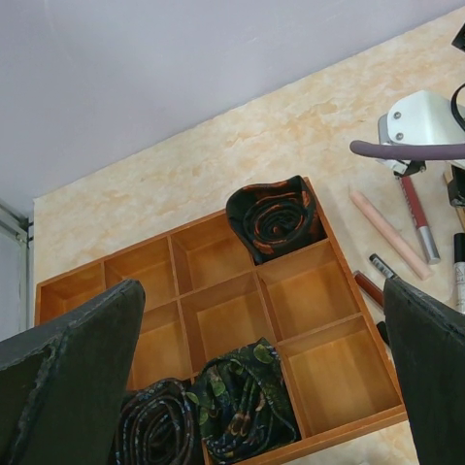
Input: Is the gap between the gripper fingertips and the teal patterned cloth at column 238, row 394 larger than 100 millimeters, measured in a straight line? (yes/no)
Output: Yes.
Input: With respect to the image's vertical axis, is the wooden compartment organizer at column 224, row 302 displaced down or up from the teal patterned cloth at column 238, row 394?
Output: up
Input: To line the gripper up with the wooden compartment organizer at column 224, row 302 along the image's horizontal axis, should it move left or right?
Output: left
